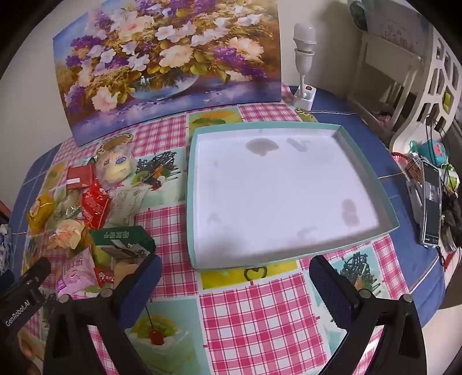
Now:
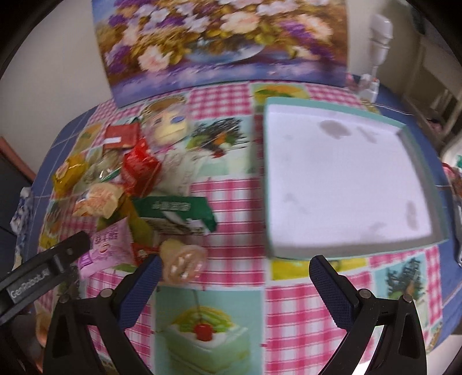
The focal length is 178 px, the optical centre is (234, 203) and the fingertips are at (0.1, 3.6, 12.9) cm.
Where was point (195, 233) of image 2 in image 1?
[139, 255]
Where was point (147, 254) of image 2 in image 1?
[105, 276]
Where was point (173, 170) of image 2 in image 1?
[120, 205]
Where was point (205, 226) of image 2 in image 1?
[144, 249]
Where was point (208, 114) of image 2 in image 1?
[150, 149]
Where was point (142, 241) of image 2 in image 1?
[103, 265]
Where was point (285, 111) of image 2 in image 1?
[212, 138]
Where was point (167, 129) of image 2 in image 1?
[113, 170]
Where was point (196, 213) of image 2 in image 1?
[133, 238]
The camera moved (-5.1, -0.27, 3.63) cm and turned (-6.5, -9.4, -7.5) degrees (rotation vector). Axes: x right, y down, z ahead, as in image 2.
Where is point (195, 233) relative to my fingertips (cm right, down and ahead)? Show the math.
In image 1: (139, 255)
Lens distortion: too large to triangulate
Depth ≈ 17.7 cm
Right of the camera ≈ -4.0 cm
Down from the camera ≈ 3.1 cm
From the fingertips = (right, down, depth) − fingertips = (-4.0, 3.1, 17.7) − (0.1, 3.6, 12.9) = (-4.1, -0.5, 4.8) cm
Between the fingers? no
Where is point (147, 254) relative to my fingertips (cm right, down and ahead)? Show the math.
In image 1: (105, 276)
Lens distortion: too large to triangulate
Depth ≈ 16.6 cm
Right of the camera ≈ -9.2 cm
Down from the camera ≈ 5.4 cm
From the fingertips = (right, down, depth) − fingertips = (-9.2, 5.4, 16.6) − (0.1, 3.6, 12.9) = (-9.3, 1.8, 3.7) cm
Between the fingers? no
